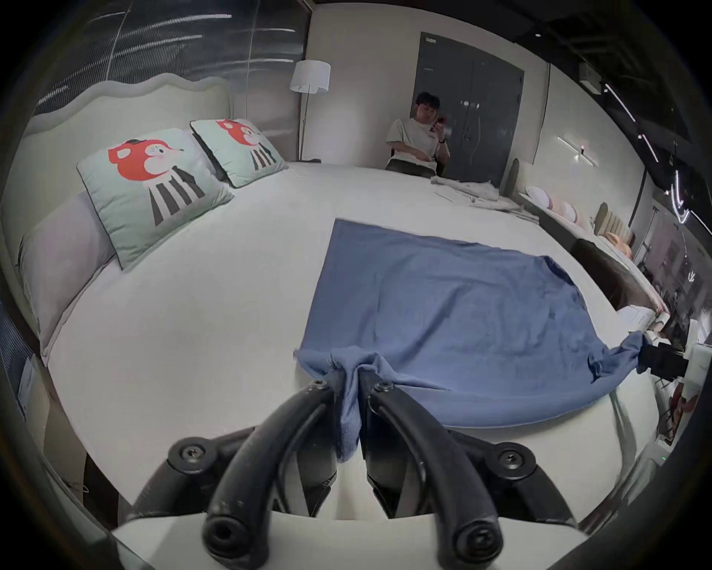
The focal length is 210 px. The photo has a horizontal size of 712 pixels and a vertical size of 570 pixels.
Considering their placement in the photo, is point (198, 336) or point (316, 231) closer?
point (198, 336)

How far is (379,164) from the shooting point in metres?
2.343

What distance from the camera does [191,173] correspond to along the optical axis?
16.34 inches

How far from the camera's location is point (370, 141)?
7.095 feet

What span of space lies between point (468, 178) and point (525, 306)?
279.4cm

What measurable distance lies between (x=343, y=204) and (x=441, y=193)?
0.502 meters

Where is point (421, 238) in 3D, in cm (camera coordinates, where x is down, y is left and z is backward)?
(-10.4, -14.5, -45.2)

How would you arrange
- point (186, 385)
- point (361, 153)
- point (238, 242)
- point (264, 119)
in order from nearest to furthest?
point (186, 385), point (238, 242), point (264, 119), point (361, 153)

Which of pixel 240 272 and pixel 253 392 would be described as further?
pixel 240 272

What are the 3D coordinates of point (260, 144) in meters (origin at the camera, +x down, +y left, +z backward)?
(-0.648, 0.448, -0.772)

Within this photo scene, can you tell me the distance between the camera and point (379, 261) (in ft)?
1.184

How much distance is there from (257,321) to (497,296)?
381 millimetres

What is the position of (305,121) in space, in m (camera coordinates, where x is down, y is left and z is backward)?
(-1.982, 0.624, -2.014)

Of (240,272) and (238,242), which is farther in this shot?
(238,242)

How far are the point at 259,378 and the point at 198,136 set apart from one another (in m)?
0.956

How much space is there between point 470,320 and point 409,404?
24.7 cm

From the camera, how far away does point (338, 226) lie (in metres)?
0.452

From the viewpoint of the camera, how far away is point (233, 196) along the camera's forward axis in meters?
0.579

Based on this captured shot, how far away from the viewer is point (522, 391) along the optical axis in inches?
7.32

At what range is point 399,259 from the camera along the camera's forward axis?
37.3 cm

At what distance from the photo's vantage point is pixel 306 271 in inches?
12.89

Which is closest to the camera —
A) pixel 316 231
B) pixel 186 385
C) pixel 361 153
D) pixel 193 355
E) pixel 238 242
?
pixel 186 385

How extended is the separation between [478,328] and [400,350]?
0.128 m
